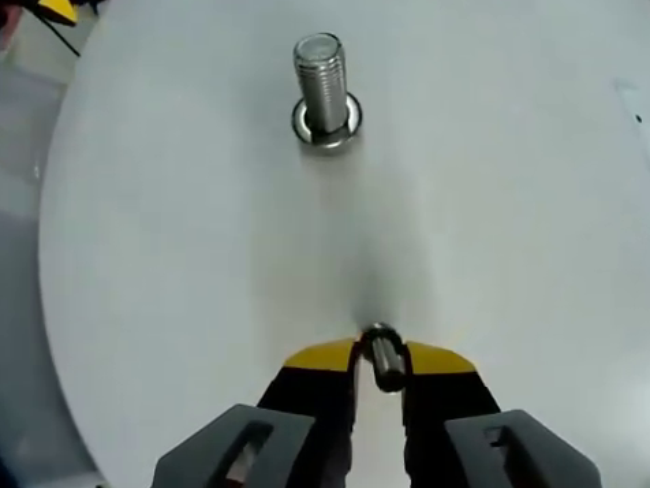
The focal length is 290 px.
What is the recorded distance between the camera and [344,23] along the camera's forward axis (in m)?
0.164

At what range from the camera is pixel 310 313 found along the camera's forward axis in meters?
0.145

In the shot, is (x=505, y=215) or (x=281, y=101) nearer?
(x=505, y=215)

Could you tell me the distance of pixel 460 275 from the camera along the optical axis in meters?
0.138

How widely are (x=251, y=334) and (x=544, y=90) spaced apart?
9.86 inches

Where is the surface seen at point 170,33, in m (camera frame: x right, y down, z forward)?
(-0.152, -0.182, 0.184)

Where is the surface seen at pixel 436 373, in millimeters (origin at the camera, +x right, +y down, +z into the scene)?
(34, 43, 82)

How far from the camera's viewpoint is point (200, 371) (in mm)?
148

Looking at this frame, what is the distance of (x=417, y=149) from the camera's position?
0.148 meters

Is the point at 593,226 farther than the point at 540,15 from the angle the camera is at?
No

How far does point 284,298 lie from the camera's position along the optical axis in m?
0.147

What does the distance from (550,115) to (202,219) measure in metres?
0.237

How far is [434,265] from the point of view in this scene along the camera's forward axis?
140mm

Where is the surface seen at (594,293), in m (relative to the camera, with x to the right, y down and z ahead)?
(0.170, 0.038, 0.125)

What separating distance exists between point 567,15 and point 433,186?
0.920ft

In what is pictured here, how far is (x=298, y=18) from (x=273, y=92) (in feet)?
0.243

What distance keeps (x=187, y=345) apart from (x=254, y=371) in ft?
0.143

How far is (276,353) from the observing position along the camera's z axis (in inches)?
5.68

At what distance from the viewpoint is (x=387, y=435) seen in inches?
5.22

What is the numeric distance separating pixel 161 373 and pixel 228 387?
0.162 ft

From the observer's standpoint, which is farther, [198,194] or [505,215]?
[198,194]
